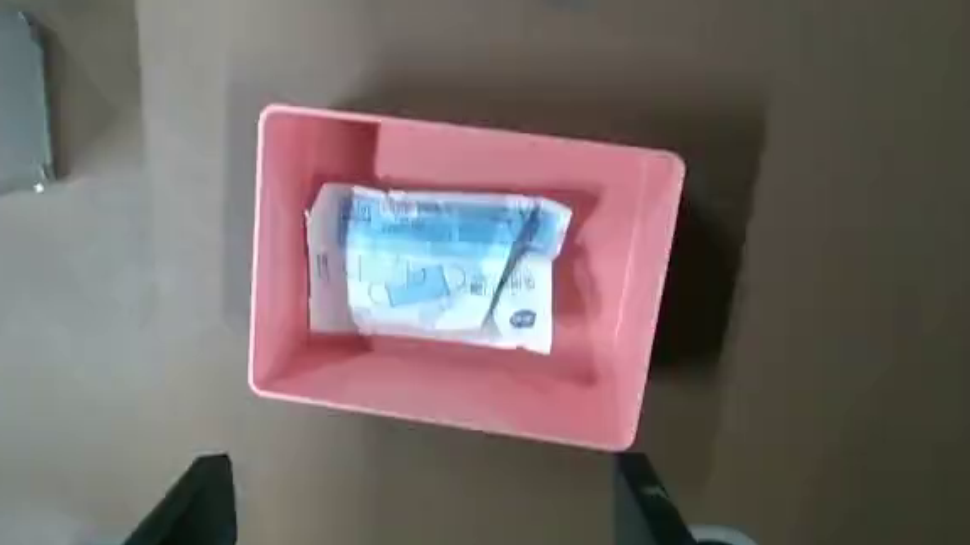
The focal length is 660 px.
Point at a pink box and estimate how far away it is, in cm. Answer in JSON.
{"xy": [463, 405], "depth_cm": 55.8}
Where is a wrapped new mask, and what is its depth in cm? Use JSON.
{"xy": [432, 265], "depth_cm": 58.6}
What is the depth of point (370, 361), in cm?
61.7
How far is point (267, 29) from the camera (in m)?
0.587
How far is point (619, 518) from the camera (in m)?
0.135
